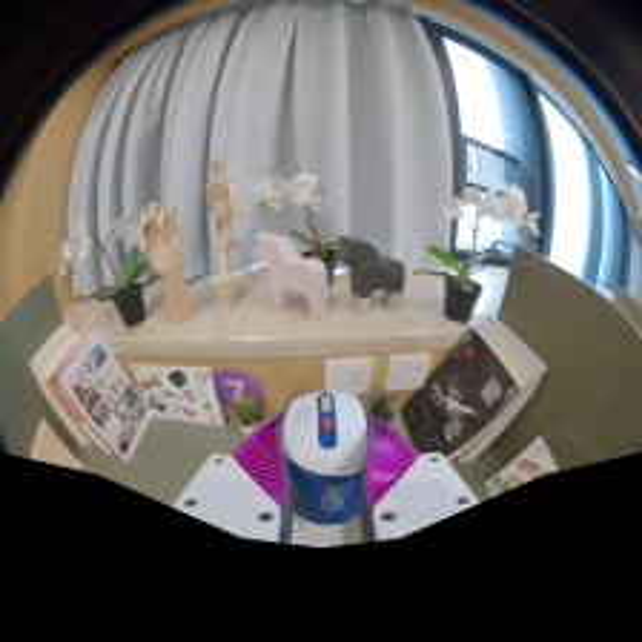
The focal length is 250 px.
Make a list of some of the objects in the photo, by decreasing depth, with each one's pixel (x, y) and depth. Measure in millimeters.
- white wall socket: [402, 371], 463 mm
- wooden mannequin figure: [222, 202], 459 mm
- white illustrated book: [187, 394], 459 mm
- white wall socket: [339, 376], 455 mm
- black horse figurine: [371, 270], 449 mm
- pink horse figurine: [290, 273], 448 mm
- small green potted plant: [379, 402], 441 mm
- white potted orchid: [276, 193], 438 mm
- small green potted plant: [250, 414], 437 mm
- white potted orchid: [462, 293], 427 mm
- white potted orchid: [127, 293], 415 mm
- wooden hand model: [159, 239], 376 mm
- black hardcover book: [471, 385], 370 mm

